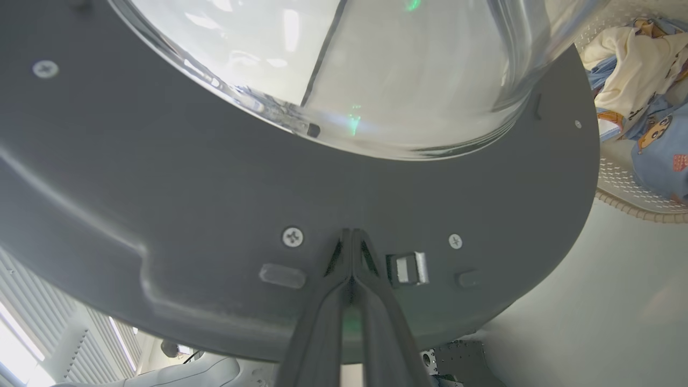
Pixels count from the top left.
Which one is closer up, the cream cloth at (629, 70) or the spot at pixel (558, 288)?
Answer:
The cream cloth at (629, 70).
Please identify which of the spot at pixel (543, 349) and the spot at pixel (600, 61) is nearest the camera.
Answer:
The spot at pixel (600, 61).
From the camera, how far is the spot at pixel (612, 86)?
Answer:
310 mm.
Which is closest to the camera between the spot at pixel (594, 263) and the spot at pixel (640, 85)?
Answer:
The spot at pixel (640, 85).
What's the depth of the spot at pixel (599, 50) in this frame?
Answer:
339 mm.
